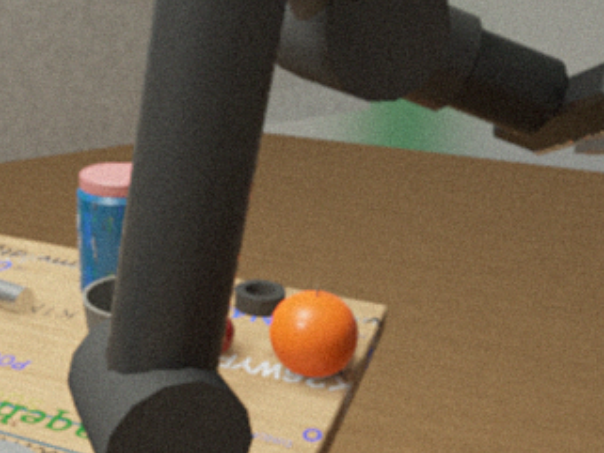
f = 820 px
the spot at (256,70) distance to camera = 37.7 cm.
the spot at (143,198) to the spot at (256,70) straight line = 8.0 cm.
true distance the spot at (164,401) to the spot at (15,311) = 41.8 cm.
lens-to-spot at (200,412) distance = 40.5 cm.
distance camera to the spot at (15,311) = 75.8 cm.
camera proximity the spot at (198,391) vs the spot at (597,388) = The spot at (198,391).
the spot at (200,412) to the spot at (198,391) straight line = 1.2 cm.
the spot at (143,198) distance to camera = 38.9 cm.
